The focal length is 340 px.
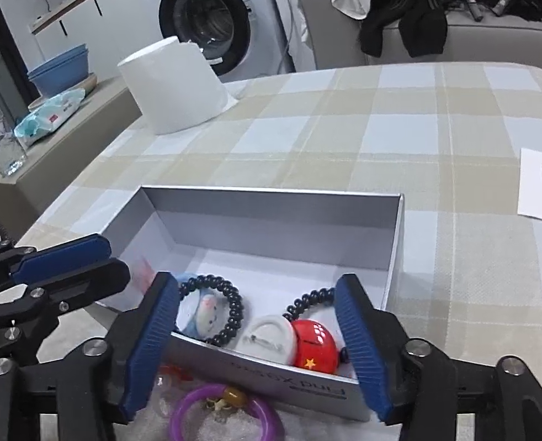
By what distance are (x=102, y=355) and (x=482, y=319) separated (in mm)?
185

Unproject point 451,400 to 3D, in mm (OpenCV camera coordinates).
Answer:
(39, 39, 58)

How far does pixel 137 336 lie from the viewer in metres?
0.081

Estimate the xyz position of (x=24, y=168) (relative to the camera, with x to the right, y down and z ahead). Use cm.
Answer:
(-39.2, -7.4, 43.2)

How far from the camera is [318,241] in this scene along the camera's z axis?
0.206m

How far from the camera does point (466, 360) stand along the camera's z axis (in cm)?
14.8

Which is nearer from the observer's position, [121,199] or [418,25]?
[121,199]

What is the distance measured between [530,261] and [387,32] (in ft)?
3.174

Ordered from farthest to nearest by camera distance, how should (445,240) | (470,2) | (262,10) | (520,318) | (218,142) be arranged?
(262,10) > (470,2) > (218,142) > (445,240) > (520,318)

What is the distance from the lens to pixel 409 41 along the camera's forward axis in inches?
34.51

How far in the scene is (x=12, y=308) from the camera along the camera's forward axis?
0.355 feet

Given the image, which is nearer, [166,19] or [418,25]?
[418,25]

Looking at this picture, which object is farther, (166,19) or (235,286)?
(166,19)

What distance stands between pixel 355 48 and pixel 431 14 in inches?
11.28

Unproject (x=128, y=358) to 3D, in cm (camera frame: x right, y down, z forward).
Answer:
(-3.4, 3.5, 7.4)

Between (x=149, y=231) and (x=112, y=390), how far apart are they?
0.193 m

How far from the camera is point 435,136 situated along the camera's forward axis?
0.292 meters

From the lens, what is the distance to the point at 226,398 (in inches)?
6.19

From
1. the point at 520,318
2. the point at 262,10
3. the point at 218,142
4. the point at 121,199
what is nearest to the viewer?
the point at 520,318

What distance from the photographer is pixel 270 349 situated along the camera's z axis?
0.158m

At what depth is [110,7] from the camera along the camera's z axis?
1.393 metres

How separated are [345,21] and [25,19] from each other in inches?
84.13

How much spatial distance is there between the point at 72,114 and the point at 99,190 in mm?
311
